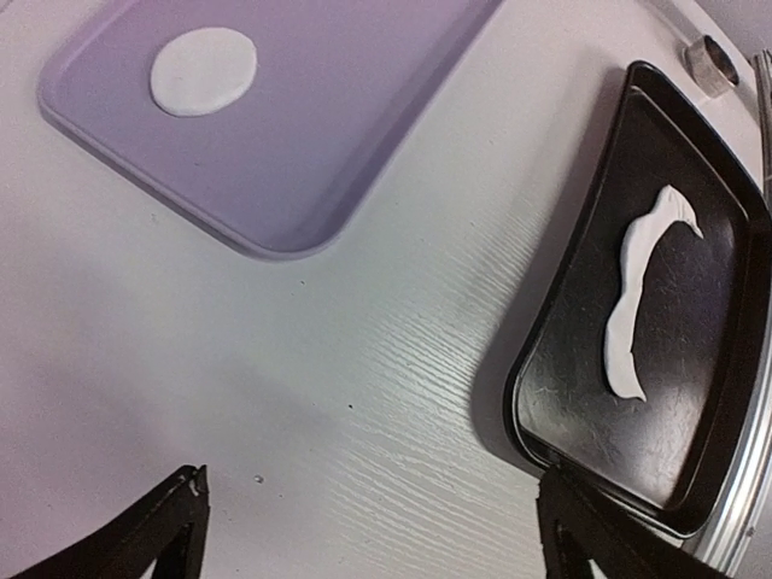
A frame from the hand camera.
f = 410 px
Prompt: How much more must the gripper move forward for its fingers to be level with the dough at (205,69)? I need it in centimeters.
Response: Around 18 cm.

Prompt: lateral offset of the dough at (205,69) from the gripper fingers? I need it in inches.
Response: Left: 4 in.

